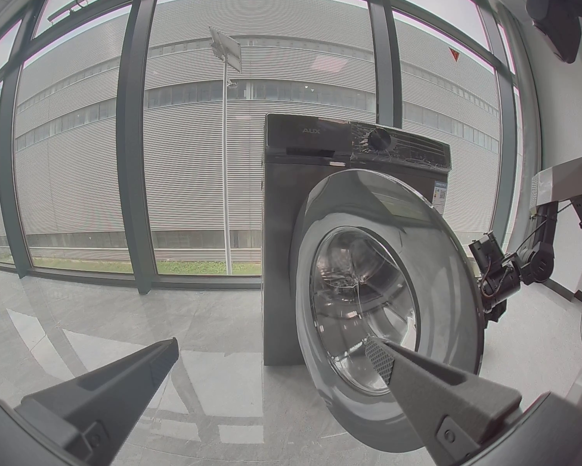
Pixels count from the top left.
If I'm looking through this camera, how far away is point [169, 187], in centimeters?
Answer:
about 101.5 centimeters
How far off is point [331, 68] from whoever took this picture, in centimeters?
Answer:
about 96.7 centimeters
Point [195, 283] is further than point [409, 358] by how much, in centimeters?
Answer:
about 106.3 centimeters
Point [326, 68] further away than point [246, 406]? Answer yes or no.
Answer:
yes
Let me know the depth of point [200, 271]. (Unit: centimeters)
Answer:
about 118.5 centimeters
Could you work out the distance between point [409, 358] and point [195, 283], in centimeters?
Answer:
about 126.6 centimeters
